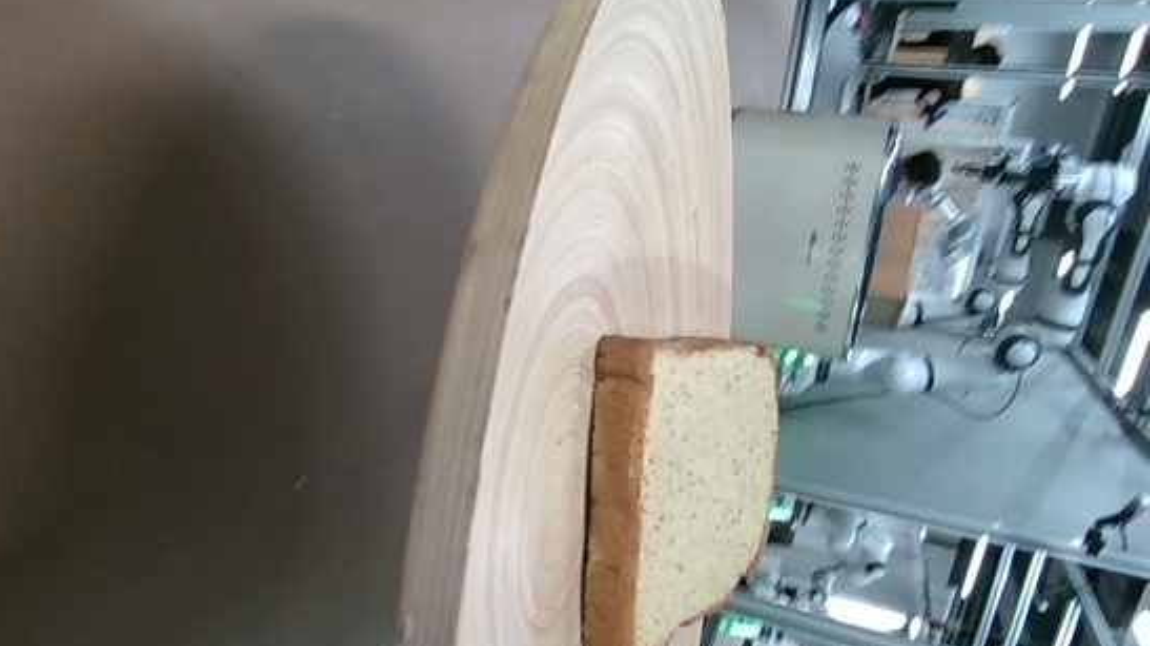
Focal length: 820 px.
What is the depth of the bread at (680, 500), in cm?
26.4
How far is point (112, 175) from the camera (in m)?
0.199
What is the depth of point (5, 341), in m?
0.181
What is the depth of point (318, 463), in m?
0.307
